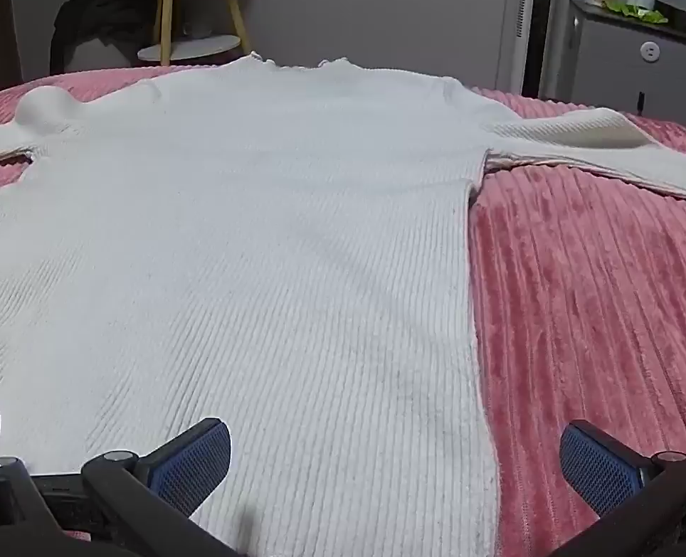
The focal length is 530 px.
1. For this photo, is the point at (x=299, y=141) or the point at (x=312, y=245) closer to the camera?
point at (x=312, y=245)
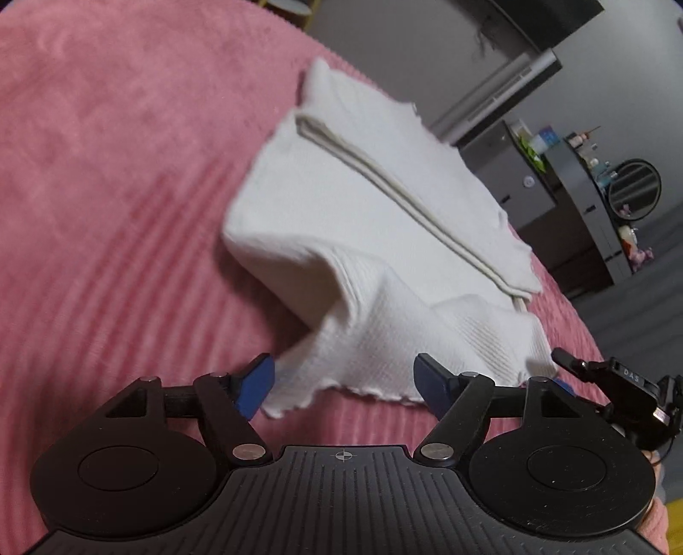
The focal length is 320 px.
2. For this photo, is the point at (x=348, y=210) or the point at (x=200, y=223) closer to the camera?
point at (x=200, y=223)
